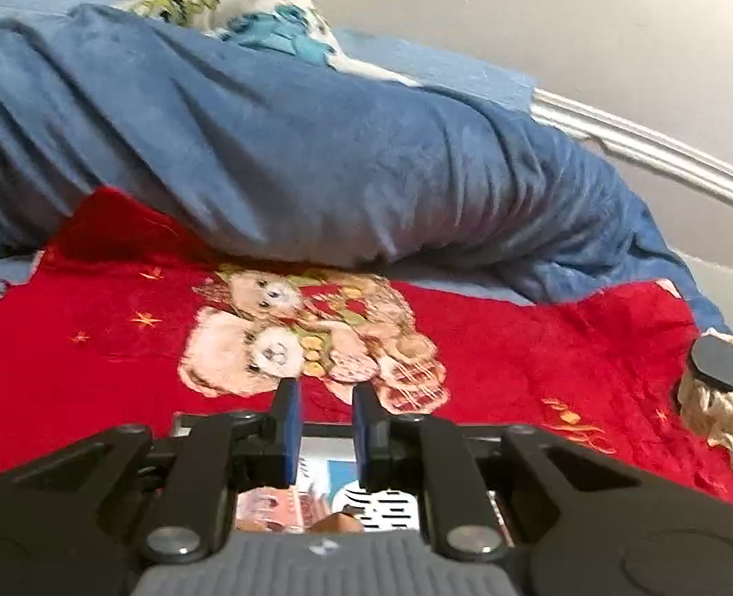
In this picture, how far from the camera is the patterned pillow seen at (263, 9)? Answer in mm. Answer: 867 mm.
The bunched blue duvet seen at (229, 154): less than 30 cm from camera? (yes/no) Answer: No.
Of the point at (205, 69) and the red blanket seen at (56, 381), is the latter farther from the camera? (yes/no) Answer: No.
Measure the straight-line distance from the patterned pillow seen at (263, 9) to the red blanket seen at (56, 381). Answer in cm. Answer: 79.5 cm.
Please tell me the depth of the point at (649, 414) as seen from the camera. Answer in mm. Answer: 582 mm.
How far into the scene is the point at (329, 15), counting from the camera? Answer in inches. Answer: 43.6 in.
